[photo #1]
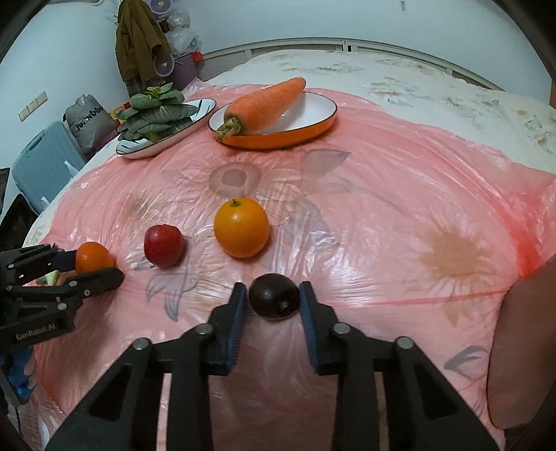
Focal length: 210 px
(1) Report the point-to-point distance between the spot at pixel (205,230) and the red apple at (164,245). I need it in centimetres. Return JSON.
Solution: {"value_cm": 3.5}
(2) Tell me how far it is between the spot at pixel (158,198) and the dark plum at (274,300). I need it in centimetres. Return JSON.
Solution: {"value_cm": 15.4}
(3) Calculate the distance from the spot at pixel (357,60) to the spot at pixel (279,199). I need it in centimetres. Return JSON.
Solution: {"value_cm": 83.4}
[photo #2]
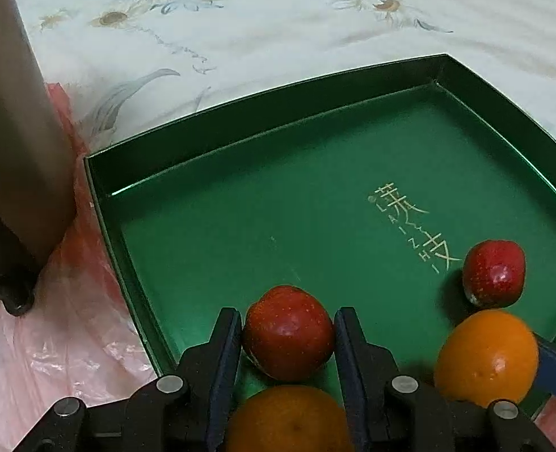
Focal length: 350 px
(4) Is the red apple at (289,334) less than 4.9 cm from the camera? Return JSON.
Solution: {"value": false}
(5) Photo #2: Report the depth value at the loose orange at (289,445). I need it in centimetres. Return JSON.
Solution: {"value_cm": 8.9}
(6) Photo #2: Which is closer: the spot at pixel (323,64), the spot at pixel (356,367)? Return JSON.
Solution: {"value": "spot at pixel (356,367)"}
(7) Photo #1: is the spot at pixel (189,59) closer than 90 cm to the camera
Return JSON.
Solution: {"value": false}
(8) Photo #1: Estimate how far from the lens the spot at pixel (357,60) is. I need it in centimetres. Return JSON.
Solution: {"value_cm": 57.8}
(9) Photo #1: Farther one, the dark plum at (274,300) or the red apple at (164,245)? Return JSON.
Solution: {"value": "red apple"}
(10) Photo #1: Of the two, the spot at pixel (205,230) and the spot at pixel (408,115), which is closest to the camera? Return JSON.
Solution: {"value": "spot at pixel (205,230)"}
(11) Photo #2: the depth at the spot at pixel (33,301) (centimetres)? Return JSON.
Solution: {"value_cm": 14.7}
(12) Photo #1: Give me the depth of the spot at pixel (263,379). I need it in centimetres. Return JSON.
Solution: {"value_cm": 8.9}
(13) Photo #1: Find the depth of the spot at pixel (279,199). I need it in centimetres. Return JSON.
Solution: {"value_cm": 16.2}
